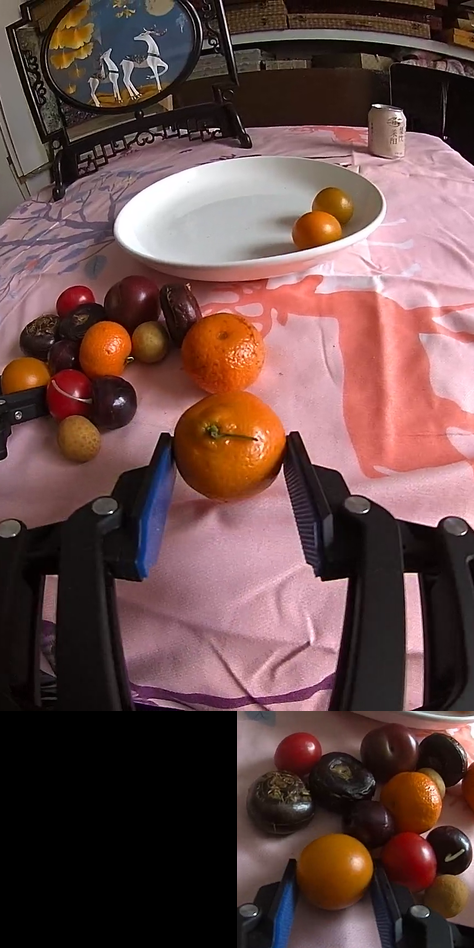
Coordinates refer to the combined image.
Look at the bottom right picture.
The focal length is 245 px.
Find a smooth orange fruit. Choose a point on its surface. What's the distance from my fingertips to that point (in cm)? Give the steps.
Where the fingertips would meet: pixel (332, 866), depth ≈ 13.1 cm
Smooth orange fruit: pixel (334, 871), depth ≈ 9.9 cm
Forward = object depth - fingertip depth = 9.9 - 13.1 = -3.2 cm
Right of the fingertips ≈ 0.1 cm
Down from the fingertips ≈ -0.6 cm
Straight-line distance = √(forward² + right² + down²) = √((-3.2)² + 0.1² + (-0.6)²) = 3.3 cm
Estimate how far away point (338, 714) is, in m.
0.21
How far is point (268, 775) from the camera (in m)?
0.14
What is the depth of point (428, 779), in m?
0.14
